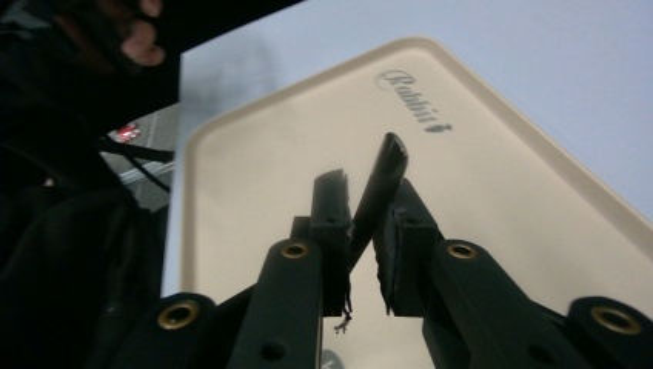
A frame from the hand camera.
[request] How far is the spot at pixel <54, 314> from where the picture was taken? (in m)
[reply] 0.247
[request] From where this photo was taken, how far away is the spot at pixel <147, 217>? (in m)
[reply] 0.373
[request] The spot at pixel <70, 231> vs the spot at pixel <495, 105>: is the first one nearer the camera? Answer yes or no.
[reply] No
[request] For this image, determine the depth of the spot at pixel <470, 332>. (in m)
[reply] 0.055
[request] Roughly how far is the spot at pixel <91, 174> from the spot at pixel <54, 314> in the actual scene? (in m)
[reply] 0.321
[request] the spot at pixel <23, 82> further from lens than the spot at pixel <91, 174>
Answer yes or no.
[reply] No
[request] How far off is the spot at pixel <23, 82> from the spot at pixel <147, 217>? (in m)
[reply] 0.181
